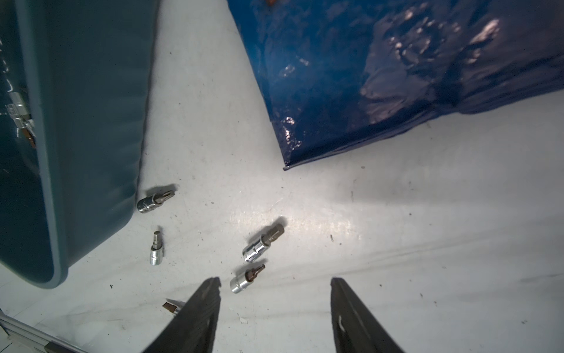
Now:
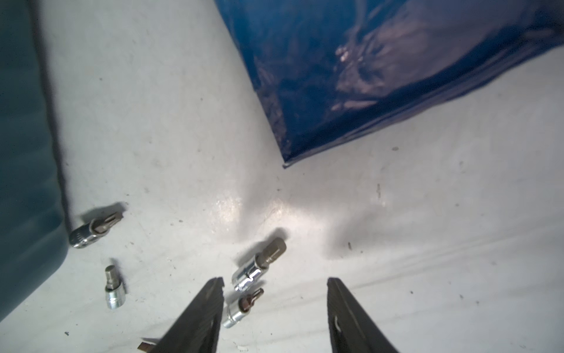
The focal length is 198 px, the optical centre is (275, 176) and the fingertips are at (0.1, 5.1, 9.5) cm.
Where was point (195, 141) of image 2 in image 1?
[230, 147]
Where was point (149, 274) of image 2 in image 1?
[183, 242]
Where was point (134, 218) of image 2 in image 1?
[181, 197]
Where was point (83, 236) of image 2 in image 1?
[146, 204]
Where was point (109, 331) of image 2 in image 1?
[143, 289]
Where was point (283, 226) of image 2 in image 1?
[283, 216]
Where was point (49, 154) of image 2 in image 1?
[139, 147]
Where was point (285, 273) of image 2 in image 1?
[282, 255]
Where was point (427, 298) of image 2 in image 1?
[394, 293]
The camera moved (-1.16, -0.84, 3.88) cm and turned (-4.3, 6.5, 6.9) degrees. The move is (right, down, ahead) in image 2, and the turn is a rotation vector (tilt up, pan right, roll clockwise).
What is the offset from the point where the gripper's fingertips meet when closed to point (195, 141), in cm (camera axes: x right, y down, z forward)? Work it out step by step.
Same point in image 1: (230, 147)
Lens distortion: small
With the camera's turn undone = (230, 147) rotated by (4.3, -6.5, -6.9) degrees = (201, 138)
Parallax in x = 201 − 195 = 6 px, too small to triangulate
Depth by eye ≈ 8.8 cm
Right of the camera = (x − centre x) × depth ÷ focal length = (195 − 275) × 8.8 ÷ 198 = -3.6 cm
Down from the camera = (y − centre y) × depth ÷ focal length = (141 − 176) × 8.8 ÷ 198 = -1.6 cm
From the fingertips = (right, down, depth) − fingertips = (-3.6, -1.6, 8.8) − (0.1, 5.1, 9.5) = (-3.7, -6.7, -0.7) cm
Between the fingers? no
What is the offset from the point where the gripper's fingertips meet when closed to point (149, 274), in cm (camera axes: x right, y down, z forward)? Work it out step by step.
Same point in image 1: (183, 242)
Lens distortion: small
With the camera's turn undone = (183, 242) rotated by (4.3, -6.5, -6.9) degrees = (165, 241)
Parallax in y = 241 − 274 = -33 px
Pixels from centre = 241 − 176 = 65 px
Depth = (focal length × move down − pixels from centre × move ahead) ÷ parallax = (198 × (-0.84) − 65 × 3.88) ÷ (-33) = (-166.32 − 252.2) ÷ (-33) = -418.52 ÷ (-33) = 12.7 cm
Right of the camera ≈ -8.1 cm
Down from the camera ≈ 5.8 cm
From the fingertips = (right, down, depth) − fingertips = (-8.1, 5.8, 12.7) − (0.1, 5.1, 9.5) = (-8.2, 0.7, 3.2) cm
Between the fingers? no
